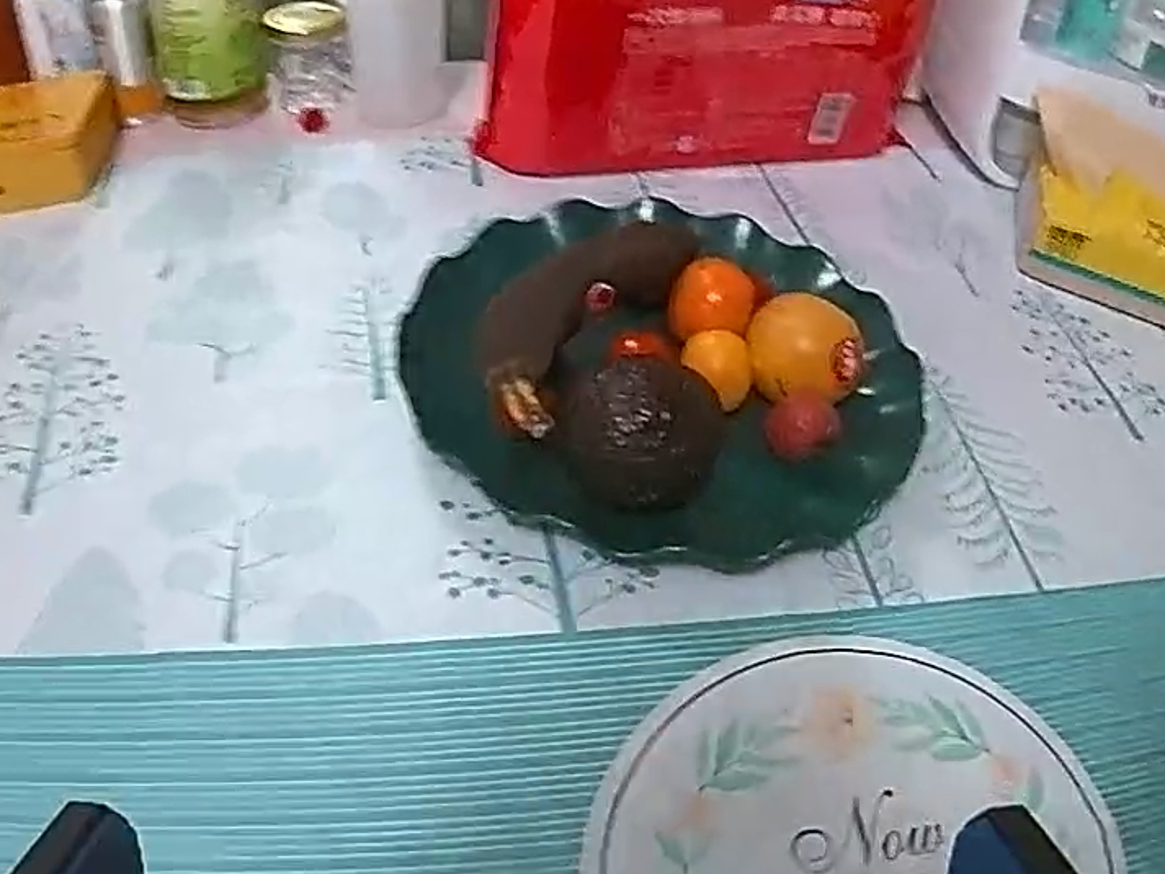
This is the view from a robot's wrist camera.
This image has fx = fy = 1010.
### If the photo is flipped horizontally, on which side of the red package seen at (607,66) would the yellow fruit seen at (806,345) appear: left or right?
left

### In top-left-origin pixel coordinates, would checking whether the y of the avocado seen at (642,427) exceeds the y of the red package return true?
yes

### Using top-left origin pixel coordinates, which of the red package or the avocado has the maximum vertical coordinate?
the avocado

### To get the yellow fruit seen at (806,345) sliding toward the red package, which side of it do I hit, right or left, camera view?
right

